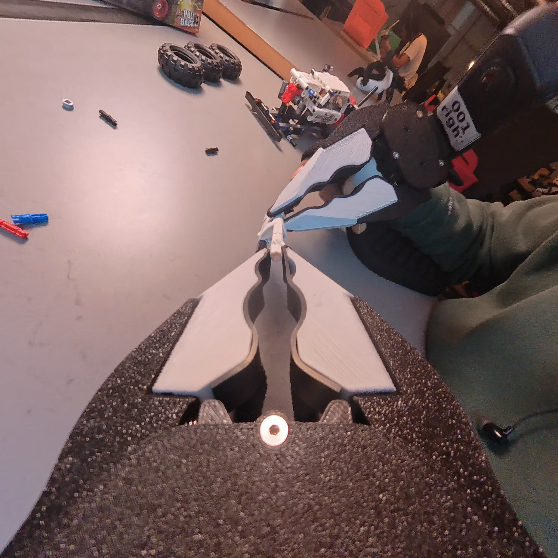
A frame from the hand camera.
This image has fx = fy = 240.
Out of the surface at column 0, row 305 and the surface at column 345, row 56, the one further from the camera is the surface at column 345, row 56.
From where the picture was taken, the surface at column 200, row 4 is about 15.5 inches away.
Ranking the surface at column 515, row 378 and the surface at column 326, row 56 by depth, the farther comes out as the surface at column 326, row 56.
